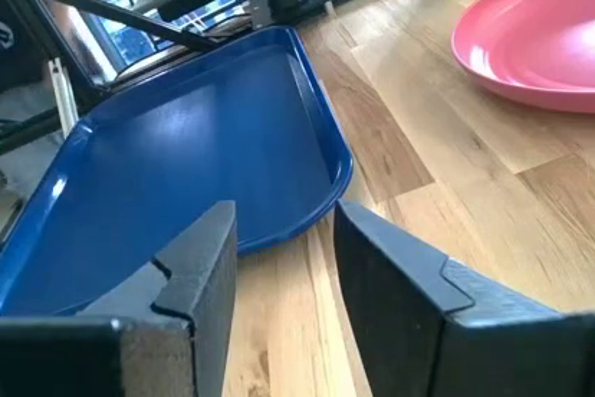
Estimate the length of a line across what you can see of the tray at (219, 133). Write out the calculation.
Physical size ≈ 35.7 cm
Edge pixels: (1, 252), (331, 110)
Size in pixels = √((331 - 1)² + (252 - 110)²) = 359 px
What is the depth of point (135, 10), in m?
0.734
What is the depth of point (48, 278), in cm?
43.4
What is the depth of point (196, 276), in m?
0.068
